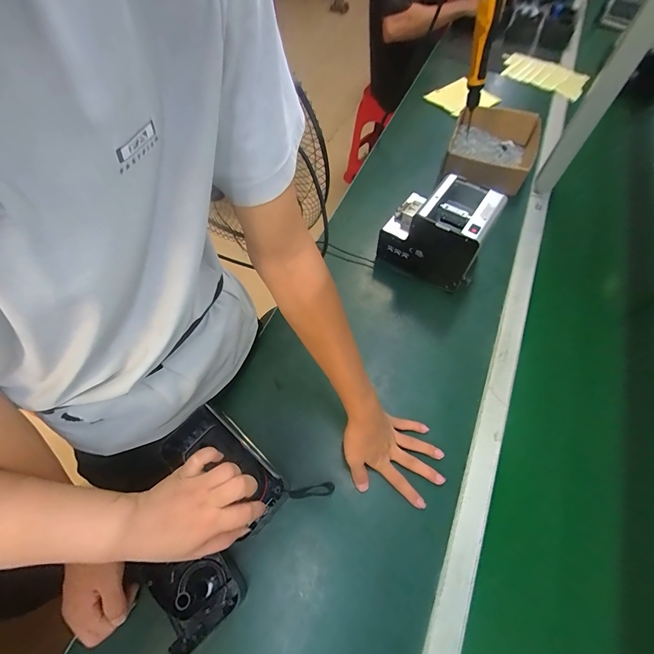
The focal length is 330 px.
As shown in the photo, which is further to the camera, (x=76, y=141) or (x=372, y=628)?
(x=372, y=628)

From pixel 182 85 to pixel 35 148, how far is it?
9.0 centimetres

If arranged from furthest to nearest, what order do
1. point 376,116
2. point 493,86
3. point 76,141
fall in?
point 376,116, point 493,86, point 76,141

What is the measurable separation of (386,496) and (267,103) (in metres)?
0.487

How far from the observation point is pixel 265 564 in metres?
0.444

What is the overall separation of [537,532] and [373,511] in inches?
44.32

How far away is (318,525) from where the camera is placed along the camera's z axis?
1.516ft

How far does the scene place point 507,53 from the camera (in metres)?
1.161

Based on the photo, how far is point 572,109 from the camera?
88.9 centimetres

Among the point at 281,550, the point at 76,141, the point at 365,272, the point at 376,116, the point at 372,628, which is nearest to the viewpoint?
the point at 76,141

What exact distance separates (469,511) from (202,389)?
409 millimetres

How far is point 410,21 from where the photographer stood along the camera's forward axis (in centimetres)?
117.9

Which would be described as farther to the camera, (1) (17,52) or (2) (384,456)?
(2) (384,456)

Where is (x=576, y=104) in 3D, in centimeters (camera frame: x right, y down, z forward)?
(65.0, -58.0, 86.2)

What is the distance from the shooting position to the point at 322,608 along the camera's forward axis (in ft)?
1.362

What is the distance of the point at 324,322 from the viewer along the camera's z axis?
386 mm

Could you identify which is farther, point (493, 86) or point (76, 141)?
point (493, 86)

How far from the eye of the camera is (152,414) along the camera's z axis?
17.01 inches

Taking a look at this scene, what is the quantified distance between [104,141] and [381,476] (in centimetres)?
48.9

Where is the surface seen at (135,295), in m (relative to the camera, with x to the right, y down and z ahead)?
(-0.175, -0.029, 0.302)

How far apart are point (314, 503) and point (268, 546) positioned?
8.3 cm

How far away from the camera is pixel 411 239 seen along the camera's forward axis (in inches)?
23.23

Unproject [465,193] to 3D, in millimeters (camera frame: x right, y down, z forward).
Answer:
(243, -236, 584)
